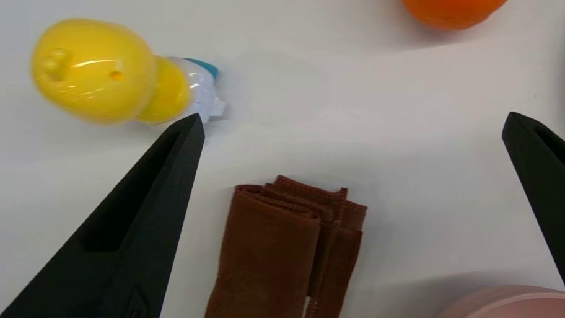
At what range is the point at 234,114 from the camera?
0.946 ft

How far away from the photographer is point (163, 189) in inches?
3.68

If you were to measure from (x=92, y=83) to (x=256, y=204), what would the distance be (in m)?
0.110

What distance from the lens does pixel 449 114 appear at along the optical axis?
0.270m

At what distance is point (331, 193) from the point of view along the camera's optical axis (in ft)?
0.822

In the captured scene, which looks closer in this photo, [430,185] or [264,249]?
[264,249]

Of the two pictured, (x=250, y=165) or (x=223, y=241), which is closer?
(x=223, y=241)

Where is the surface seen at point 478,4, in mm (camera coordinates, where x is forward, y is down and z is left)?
(211, -88, -111)

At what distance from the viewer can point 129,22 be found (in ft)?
0.972

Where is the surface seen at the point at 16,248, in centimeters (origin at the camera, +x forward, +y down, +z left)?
(30.9, 6.4, 18.7)

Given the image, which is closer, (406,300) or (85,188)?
(406,300)

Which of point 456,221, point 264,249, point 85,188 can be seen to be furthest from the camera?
point 85,188

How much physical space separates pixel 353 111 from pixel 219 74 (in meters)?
0.099

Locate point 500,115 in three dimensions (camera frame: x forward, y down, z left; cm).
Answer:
(26.6, -3.0, -15.4)

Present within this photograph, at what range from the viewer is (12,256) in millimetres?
309

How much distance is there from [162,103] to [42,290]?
18.7cm

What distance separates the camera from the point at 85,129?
0.989ft

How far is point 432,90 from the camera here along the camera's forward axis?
271mm

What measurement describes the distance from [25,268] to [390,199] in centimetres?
26.4

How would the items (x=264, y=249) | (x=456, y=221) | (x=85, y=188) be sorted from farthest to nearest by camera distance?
(x=85, y=188)
(x=456, y=221)
(x=264, y=249)

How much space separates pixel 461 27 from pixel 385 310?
0.649 feet

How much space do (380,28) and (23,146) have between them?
26.9 centimetres

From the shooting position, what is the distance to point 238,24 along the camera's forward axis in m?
0.287
